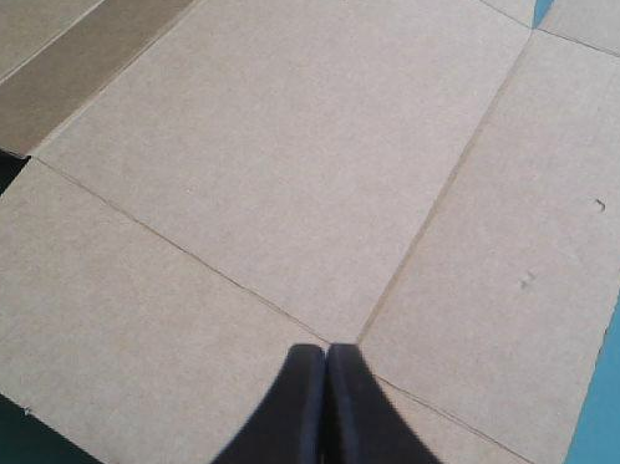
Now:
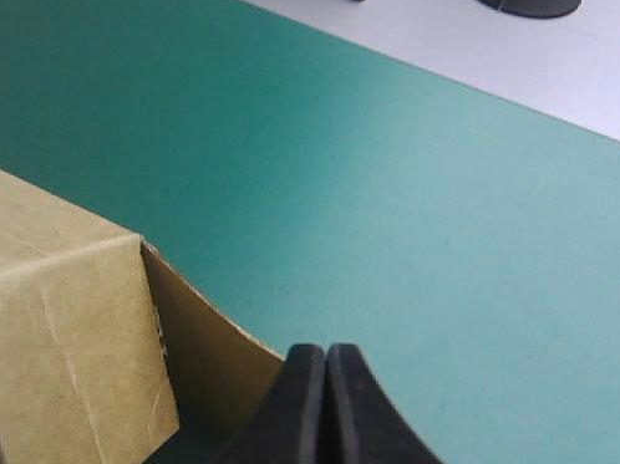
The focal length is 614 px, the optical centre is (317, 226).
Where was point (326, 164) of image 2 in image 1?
out of view
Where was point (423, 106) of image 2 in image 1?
out of view
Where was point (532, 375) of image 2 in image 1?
out of view
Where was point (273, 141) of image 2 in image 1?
out of view
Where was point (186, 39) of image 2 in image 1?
out of view
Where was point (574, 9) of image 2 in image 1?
out of view
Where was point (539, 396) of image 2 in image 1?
out of view
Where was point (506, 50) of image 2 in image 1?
out of view
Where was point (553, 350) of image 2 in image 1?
out of view
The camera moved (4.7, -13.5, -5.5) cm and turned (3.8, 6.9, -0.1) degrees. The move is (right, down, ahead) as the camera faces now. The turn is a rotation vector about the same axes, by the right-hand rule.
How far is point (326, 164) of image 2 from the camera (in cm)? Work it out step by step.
In image 1: out of view, so can't triangulate
Depth by eye ≈ 56.8 cm
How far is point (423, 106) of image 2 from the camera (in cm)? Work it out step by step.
In image 1: out of view, so can't triangulate
Depth by eye ≈ 64.2 cm
